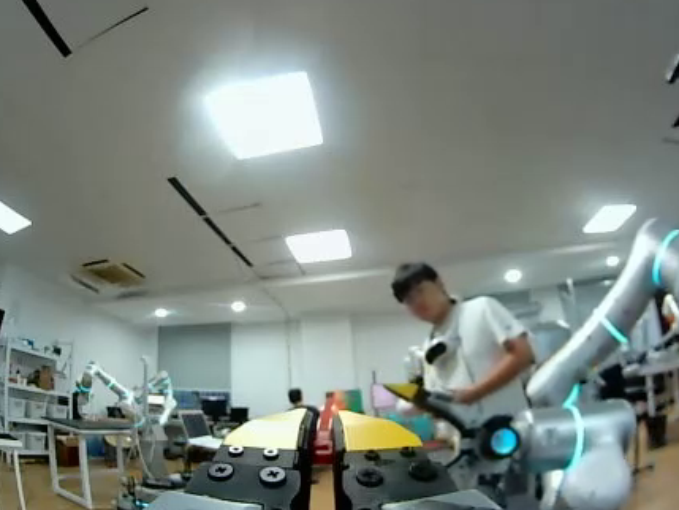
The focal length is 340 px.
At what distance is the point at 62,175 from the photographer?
189.5 cm

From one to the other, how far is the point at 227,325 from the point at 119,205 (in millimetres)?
3536

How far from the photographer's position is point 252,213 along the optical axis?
2836 millimetres

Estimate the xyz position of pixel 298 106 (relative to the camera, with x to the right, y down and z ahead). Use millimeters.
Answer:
(-229, -851, 1784)

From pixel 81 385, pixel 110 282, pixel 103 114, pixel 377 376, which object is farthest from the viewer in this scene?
pixel 377 376

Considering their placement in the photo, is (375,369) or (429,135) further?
(375,369)

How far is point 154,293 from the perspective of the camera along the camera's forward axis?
4251 mm

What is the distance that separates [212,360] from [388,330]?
3.025 m

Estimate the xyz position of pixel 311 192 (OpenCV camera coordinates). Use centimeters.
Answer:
(-22.7, -50.3, 266.3)

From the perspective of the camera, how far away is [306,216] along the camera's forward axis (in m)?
2.979

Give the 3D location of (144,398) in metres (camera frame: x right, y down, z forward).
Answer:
(-1.757, 1.288, 2.467)

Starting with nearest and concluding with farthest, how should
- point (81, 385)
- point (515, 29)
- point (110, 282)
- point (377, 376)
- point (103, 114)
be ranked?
point (515, 29) → point (103, 114) → point (81, 385) → point (110, 282) → point (377, 376)

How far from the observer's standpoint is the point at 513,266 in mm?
4208

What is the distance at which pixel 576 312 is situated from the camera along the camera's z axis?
4711 millimetres

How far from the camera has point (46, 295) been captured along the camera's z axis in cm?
343.0

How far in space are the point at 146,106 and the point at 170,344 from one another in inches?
198.20

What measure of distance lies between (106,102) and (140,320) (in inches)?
182.90

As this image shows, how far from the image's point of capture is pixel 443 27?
1.376m

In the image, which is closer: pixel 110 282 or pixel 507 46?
pixel 507 46

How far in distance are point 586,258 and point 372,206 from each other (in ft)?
12.574

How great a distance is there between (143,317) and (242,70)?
15.864ft

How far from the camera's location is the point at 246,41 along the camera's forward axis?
1.382 metres

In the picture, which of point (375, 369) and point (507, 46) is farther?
point (375, 369)
